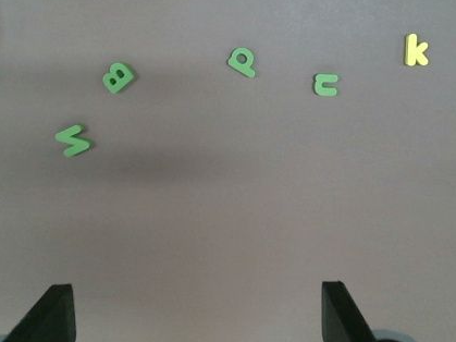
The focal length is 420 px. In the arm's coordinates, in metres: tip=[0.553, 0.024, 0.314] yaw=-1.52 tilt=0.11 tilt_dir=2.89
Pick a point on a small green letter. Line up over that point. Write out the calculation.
Small green letter: pixel (244, 68)
Spot straight below the gripper: (223, 125)
Error right in the image: about 0.023 m
Error up in the image: about 0.064 m
Image right, in the arm's axes = (cos(yaw), sin(yaw)) = (cos(-1.52), sin(-1.52)) = (0.051, -0.999)
Image up, in the arm's axes = (-sin(yaw), cos(yaw)) = (0.999, 0.051)
Move = error right * image right + error up * image up = 0.023 * (0.051, -0.999) + 0.064 * (0.999, 0.051) = (0.065, -0.020) m
Target = tip + move = (0.553, 0.024) + (0.065, -0.020) = (0.618, 0.004) m
Distance to move = sqrt(0.065^2 + (-0.020)^2) = 0.068 m
Lined up already (within 0.02 m)? 0.068 >= 0.02, so no
